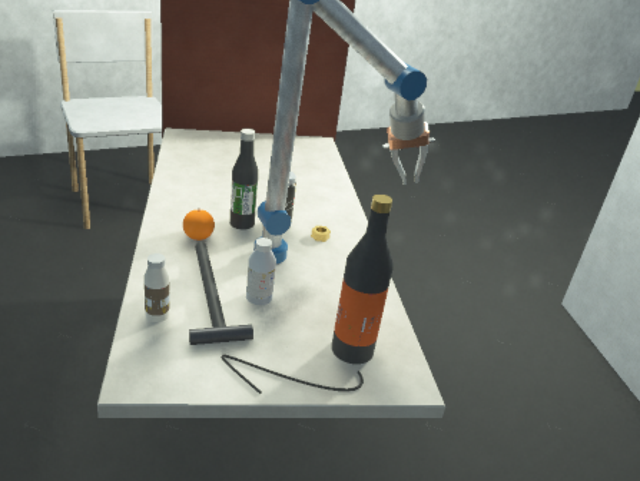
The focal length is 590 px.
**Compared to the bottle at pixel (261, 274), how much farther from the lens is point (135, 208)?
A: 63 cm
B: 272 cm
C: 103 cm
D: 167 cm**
D

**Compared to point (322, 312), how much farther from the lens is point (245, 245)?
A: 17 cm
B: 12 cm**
A

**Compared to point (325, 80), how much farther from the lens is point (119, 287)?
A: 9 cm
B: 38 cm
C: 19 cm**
B

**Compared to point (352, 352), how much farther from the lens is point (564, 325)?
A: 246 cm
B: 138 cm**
B

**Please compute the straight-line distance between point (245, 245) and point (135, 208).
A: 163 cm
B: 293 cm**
A

